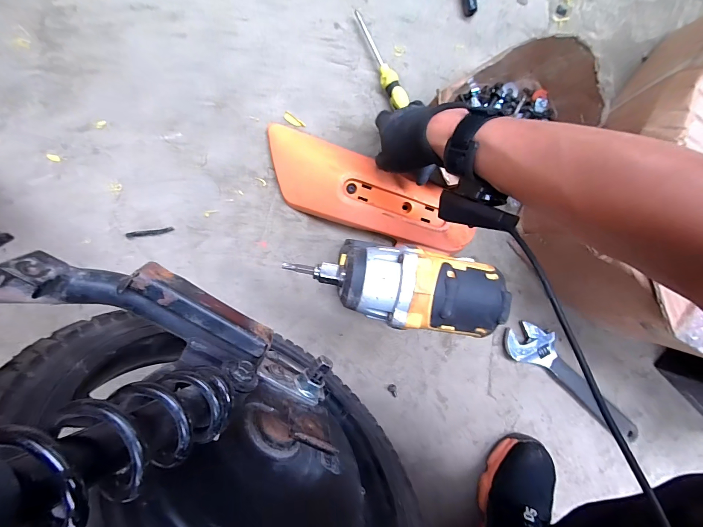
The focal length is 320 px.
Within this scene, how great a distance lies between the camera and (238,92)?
453mm

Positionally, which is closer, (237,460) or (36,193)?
(237,460)

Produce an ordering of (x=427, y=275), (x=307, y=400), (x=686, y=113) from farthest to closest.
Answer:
1. (x=686, y=113)
2. (x=307, y=400)
3. (x=427, y=275)

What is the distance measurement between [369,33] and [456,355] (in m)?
0.504

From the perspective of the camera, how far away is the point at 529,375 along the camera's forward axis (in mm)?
522

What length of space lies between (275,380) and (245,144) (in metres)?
0.346

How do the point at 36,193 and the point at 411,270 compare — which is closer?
the point at 411,270

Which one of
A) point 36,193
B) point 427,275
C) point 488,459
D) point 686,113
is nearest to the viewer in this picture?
point 427,275

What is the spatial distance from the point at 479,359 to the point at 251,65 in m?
0.562

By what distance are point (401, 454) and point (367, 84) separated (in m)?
0.565

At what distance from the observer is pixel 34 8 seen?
0.420m

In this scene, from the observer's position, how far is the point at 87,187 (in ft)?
1.435

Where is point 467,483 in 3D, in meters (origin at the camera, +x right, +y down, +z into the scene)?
(0.191, 0.361, 0.525)

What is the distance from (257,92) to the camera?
0.456m

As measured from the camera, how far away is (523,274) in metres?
0.520

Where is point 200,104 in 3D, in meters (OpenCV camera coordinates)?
(-0.212, -0.223, 0.449)

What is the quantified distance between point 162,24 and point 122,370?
0.455 metres

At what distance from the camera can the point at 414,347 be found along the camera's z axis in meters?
0.503

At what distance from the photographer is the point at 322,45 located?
0.466 m

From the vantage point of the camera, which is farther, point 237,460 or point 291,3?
point 291,3

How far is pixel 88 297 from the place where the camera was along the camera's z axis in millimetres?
216

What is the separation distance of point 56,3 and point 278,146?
1.116 feet

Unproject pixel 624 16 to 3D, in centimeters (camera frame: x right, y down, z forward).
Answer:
(44.6, -40.3, 52.2)
